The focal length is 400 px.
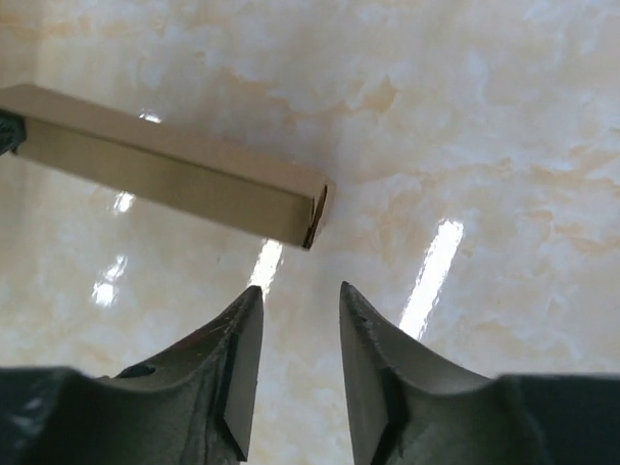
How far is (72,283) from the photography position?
0.842ft

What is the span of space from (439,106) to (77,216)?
229 mm

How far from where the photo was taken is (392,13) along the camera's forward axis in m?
0.220

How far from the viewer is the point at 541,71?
21.5 centimetres

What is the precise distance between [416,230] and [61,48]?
23.8 centimetres

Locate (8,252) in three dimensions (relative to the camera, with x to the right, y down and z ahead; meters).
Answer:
(-0.197, 0.013, 0.259)

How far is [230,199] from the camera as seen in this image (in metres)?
0.147

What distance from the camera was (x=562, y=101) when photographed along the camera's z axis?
0.216m

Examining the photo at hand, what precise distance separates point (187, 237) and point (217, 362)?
177mm

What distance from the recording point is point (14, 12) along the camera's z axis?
0.241 metres

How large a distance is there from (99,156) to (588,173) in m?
0.242

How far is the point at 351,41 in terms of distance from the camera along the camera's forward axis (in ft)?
0.733

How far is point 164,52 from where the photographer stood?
234 millimetres

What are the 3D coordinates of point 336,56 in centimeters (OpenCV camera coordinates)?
(1.5, -9.8, 22.5)

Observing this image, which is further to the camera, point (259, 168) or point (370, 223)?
point (370, 223)

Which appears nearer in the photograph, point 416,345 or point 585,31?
point 416,345

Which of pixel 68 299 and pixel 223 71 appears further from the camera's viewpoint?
pixel 68 299

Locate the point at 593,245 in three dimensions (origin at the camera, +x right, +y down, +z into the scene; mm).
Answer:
(160, 7, 222)

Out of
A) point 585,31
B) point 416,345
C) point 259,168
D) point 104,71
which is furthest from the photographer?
point 104,71

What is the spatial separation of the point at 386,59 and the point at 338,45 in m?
0.028

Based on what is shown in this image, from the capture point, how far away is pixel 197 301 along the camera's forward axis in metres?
0.249

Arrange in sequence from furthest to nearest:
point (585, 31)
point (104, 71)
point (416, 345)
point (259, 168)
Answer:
point (104, 71) → point (585, 31) → point (259, 168) → point (416, 345)

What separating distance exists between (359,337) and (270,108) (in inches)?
6.67
